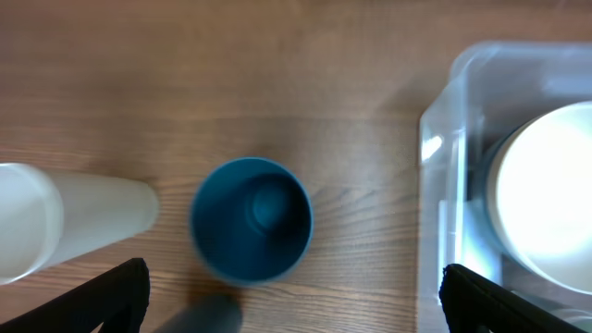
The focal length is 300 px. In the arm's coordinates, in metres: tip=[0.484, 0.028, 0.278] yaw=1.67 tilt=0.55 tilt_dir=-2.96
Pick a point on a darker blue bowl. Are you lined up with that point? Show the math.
Darker blue bowl: at (252, 223)
Going straight down, the gripper lands at: (307, 215)
Error right in the image ~ -0.067 m
Error up in the image ~ -0.010 m
Image right, in the arm's axes = (cos(yaw), sin(yaw)) = (cos(1.67), sin(1.67)) = (-0.099, 0.995)
Image up, in the arm's axes = (-sin(yaw), cos(yaw)) = (-0.995, -0.099)
Move = error right * image right + error up * image up = -0.067 * (-0.099, 0.995) + (-0.010) * (-0.995, -0.099) = (0.017, -0.066) m
Goal = tip + move = (0.484, 0.028) + (0.017, -0.066) = (0.501, -0.038) m
Length of the move = sqrt(0.017**2 + (-0.066)**2) = 0.068 m
Lined up (within 0.02 m)? 0.068 >= 0.02, so no
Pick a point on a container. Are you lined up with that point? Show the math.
Container: at (516, 80)
Going straight down, the gripper lands at: (307, 215)
Error right in the image ~ 0.191 m
Error up in the image ~ 0.130 m
Image right, in the arm's axes = (cos(yaw), sin(yaw)) = (cos(1.67), sin(1.67)) = (-0.099, 0.995)
Image up, in the arm's axes = (-sin(yaw), cos(yaw)) = (-0.995, -0.099)
Move = error right * image right + error up * image up = 0.191 * (-0.099, 0.995) + 0.130 * (-0.995, -0.099) = (-0.148, 0.177) m
Goal = tip + move = (0.484, 0.028) + (-0.148, 0.177) = (0.336, 0.205) m
Length of the move = sqrt((-0.148)**2 + 0.177**2) = 0.231 m
Lined up (within 0.02 m)? 0.231 >= 0.02, so no
